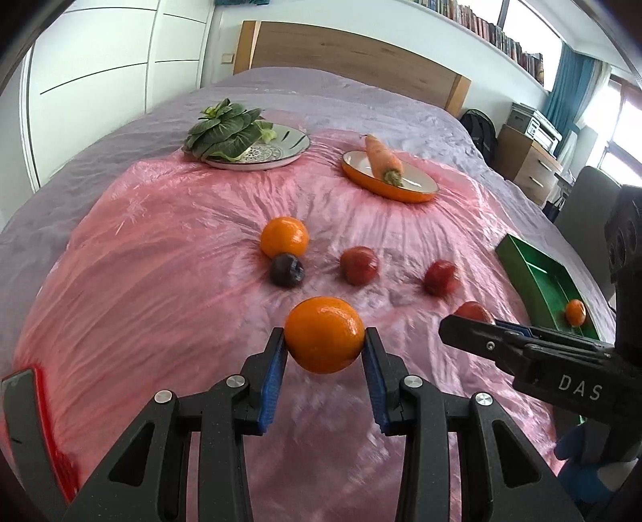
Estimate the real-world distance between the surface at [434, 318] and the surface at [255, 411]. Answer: 16.1 cm.
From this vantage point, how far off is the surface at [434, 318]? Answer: 18.2 cm.
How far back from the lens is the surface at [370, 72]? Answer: 114.2 cm.
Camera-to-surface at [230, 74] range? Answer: 118.4 cm.
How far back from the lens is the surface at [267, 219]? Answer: 22.8 cm.
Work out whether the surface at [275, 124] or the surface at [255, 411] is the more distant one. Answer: The surface at [275, 124].
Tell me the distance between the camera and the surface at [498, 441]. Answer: 4.7 cm.
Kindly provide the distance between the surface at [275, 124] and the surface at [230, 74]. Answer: 140.4 cm.
